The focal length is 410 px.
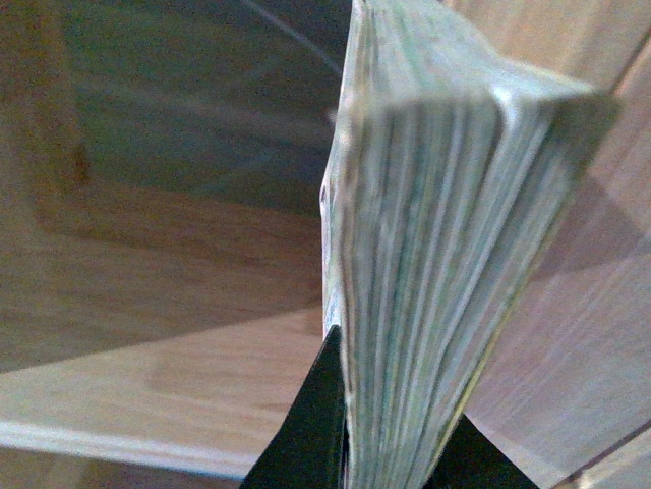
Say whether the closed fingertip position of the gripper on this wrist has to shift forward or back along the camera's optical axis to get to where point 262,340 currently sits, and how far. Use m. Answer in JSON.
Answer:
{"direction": "forward", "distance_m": 0.238}

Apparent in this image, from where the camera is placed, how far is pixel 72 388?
0.29m

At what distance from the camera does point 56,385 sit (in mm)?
288

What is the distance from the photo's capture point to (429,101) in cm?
7.5

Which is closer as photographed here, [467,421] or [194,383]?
[467,421]

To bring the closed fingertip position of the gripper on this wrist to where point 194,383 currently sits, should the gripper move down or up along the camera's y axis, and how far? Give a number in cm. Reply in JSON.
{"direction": "down", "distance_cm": 7.8}

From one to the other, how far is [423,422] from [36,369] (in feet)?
1.07

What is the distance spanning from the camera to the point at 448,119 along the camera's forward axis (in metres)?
0.07

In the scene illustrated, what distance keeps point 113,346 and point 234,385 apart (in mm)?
101

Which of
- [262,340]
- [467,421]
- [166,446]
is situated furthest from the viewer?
[262,340]

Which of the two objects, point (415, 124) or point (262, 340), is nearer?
point (415, 124)

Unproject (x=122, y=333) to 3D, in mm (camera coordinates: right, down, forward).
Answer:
(-163, 68, 324)

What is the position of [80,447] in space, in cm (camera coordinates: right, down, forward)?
(-16.5, 13.4, 27.0)

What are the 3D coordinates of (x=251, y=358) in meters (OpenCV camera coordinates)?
(-0.059, 0.087, 0.324)

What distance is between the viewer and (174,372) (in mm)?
307

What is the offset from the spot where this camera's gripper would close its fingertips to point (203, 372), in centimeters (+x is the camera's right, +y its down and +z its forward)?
(-10.1, 7.2, 21.0)

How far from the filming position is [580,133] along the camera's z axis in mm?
83

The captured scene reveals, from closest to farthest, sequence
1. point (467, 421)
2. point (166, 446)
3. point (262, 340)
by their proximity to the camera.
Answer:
point (467, 421) < point (166, 446) < point (262, 340)

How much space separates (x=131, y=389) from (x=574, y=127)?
0.31 meters

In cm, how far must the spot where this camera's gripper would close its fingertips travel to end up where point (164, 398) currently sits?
24.3

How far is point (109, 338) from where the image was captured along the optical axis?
0.32 m

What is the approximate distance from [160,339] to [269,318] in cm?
9.0

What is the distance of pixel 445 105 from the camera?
7.4 centimetres

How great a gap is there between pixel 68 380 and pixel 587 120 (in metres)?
0.34

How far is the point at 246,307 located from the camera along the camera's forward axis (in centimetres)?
36.3
